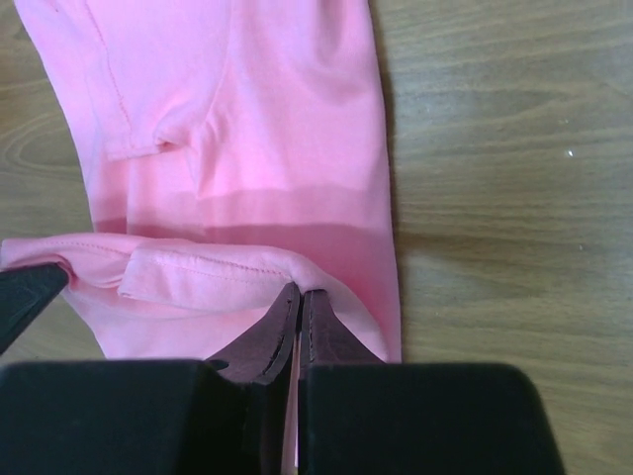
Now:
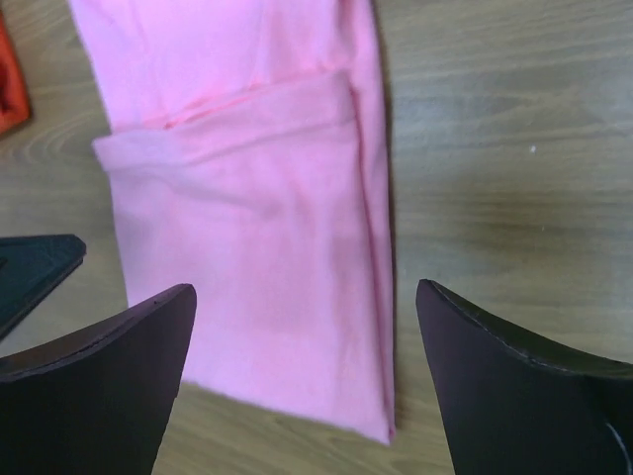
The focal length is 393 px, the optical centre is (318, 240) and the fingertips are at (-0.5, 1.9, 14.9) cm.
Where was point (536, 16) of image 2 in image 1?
out of view
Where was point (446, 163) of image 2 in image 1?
[460, 171]
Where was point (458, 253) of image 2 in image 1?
[477, 275]
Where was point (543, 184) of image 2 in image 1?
[578, 195]
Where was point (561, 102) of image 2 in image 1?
[606, 95]
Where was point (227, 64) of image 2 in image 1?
[194, 57]
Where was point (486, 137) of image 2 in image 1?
[508, 139]
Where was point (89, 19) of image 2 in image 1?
[33, 7]
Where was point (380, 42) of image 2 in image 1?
[375, 26]
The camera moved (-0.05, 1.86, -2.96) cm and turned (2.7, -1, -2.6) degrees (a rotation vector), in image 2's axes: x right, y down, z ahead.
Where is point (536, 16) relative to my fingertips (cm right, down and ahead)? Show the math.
Match in image 1: out of view, so can't triangulate
Estimated depth ≈ 15.0 cm
Right of the camera ≈ 8.5 cm
Down from the camera ≈ -8.7 cm
Offset = (right, down, depth) - fingertips = (8.5, -8.7, 15.0) - (-0.5, 1.9, 14.9) = (9.0, -10.6, 0.1) cm
Is that point where the fingertips would close? no
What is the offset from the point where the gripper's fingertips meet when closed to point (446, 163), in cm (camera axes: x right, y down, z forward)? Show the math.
Match in image 1: (460, 171)
Lens distortion: small
With the camera's turn undone = (460, 171) rotated by (-2.7, 1, 2.6) degrees = (469, 196)
Disparity in y = 196 - 163 = 33 px
Pixels from centre = 196 - 240 = -44 px
Depth = (focal length × move down - pixels from centre × move ahead) / disparity = (393 × 1.86 - (-44) × (-2.96)) / 33 = (730.98 - 130.24) / 33 = 600.74 / 33 = 18.2 cm
Right of the camera = (x - centre x) × depth / focal length = (446 - 318) × 18.2 / 393 = 5.9 cm
Down from the camera = (y - centre y) × depth / focal length = (163 - 240) × 18.2 / 393 = -3.6 cm
Offset = (right, down, depth) - fingertips = (5.9, -3.6, 18.2) - (-0.5, 1.9, 14.9) = (6.4, -5.5, 3.3) cm
Is that point where the fingertips would close? no
